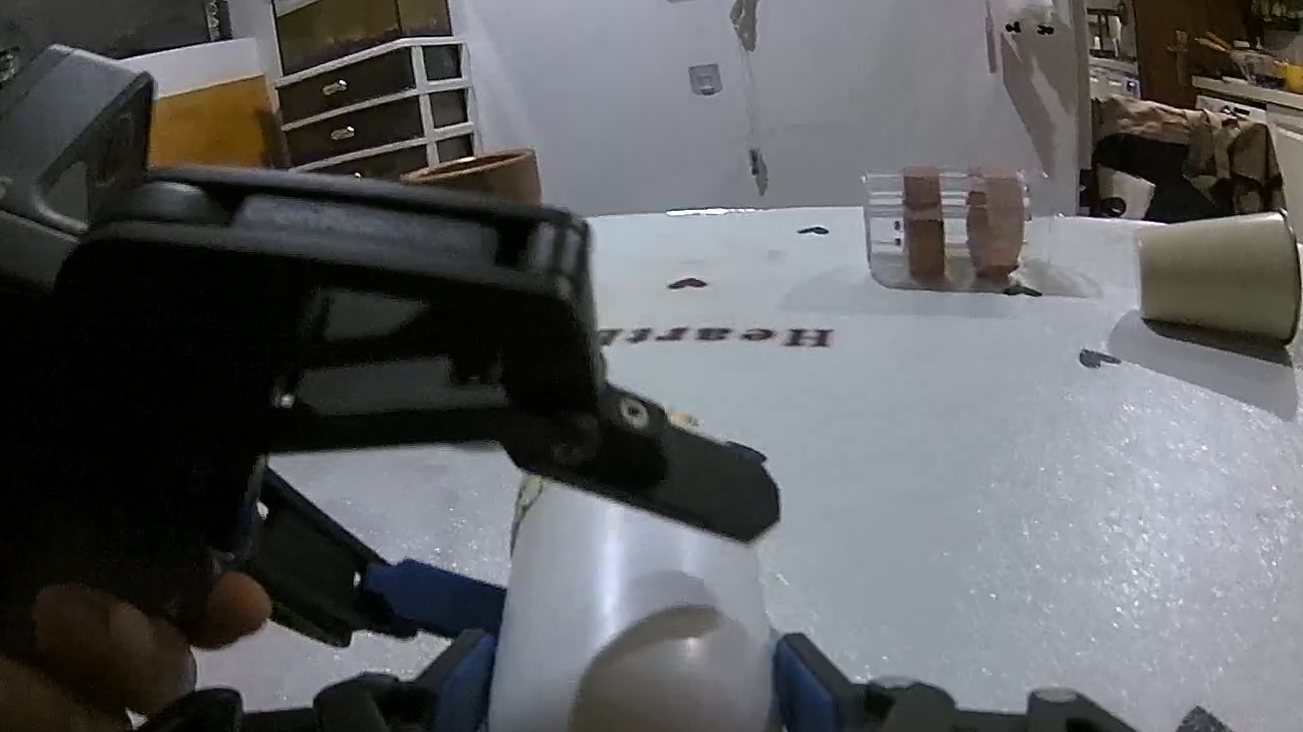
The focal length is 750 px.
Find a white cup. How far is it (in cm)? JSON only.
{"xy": [632, 695], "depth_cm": 10.6}
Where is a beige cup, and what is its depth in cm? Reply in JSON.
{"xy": [1224, 273], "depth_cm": 32.1}
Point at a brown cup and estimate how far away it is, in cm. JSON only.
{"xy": [509, 173], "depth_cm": 34.5}
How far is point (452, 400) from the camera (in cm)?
10.3
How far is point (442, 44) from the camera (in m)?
1.208
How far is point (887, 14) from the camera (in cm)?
104.6
